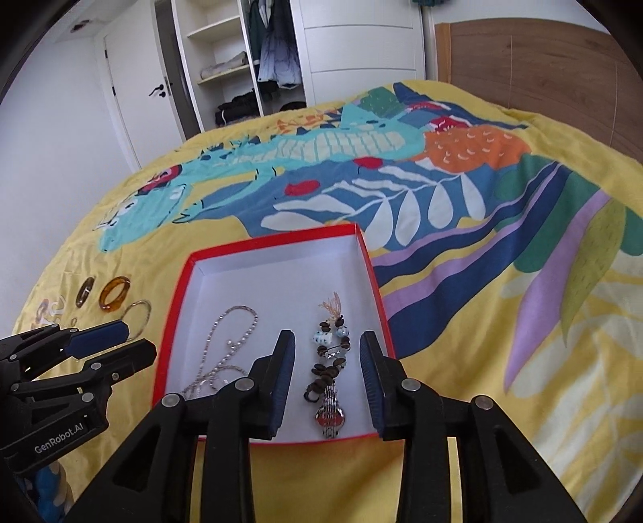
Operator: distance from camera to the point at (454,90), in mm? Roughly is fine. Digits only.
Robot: 565
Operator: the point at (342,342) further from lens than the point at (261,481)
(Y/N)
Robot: Y
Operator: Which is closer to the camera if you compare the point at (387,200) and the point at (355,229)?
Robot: point at (355,229)
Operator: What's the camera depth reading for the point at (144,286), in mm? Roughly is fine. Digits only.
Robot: 308
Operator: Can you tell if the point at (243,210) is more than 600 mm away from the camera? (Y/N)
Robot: N
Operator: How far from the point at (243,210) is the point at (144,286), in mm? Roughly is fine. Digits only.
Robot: 204
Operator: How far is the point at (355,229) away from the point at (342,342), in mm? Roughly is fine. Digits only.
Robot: 122
